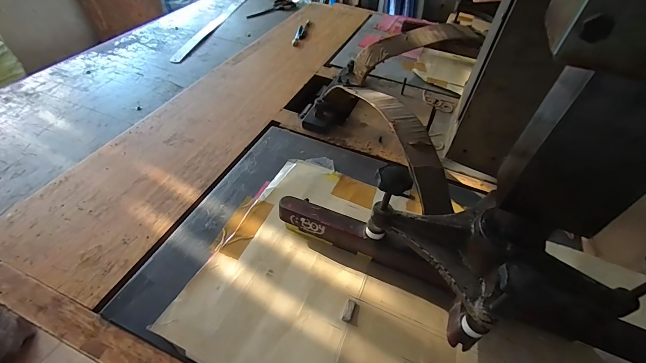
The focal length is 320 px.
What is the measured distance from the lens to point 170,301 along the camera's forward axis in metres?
0.367

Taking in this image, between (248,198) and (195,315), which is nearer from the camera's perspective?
(195,315)

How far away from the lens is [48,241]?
1.387ft

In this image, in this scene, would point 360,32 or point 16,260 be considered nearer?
point 16,260

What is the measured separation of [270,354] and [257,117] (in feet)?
1.427

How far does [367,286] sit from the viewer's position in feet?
1.312

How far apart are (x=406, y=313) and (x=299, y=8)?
39.30 inches

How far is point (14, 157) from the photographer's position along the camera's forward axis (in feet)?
1.772

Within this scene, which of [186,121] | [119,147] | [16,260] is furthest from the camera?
[186,121]

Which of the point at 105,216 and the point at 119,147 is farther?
the point at 119,147

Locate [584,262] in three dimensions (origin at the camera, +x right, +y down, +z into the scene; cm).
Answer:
(35.4, 11.0, 43.2)

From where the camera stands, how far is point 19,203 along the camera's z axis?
0.462m

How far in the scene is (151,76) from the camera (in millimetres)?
738

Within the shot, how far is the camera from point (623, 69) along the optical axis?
15.9 cm

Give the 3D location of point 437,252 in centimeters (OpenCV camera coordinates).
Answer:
(11.7, 7.3, 32.8)

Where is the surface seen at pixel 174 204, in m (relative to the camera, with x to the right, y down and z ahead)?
(-0.221, 0.034, 0.476)

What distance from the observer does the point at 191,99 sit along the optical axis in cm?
66.8

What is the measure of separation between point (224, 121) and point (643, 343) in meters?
0.668

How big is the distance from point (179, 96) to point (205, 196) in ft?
0.996

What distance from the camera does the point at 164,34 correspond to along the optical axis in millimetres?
889

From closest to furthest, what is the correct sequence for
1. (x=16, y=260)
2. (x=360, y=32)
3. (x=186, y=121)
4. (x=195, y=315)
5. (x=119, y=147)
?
1. (x=195, y=315)
2. (x=16, y=260)
3. (x=119, y=147)
4. (x=186, y=121)
5. (x=360, y=32)

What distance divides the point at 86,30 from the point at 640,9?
9.215ft

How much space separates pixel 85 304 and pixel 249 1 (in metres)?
1.033
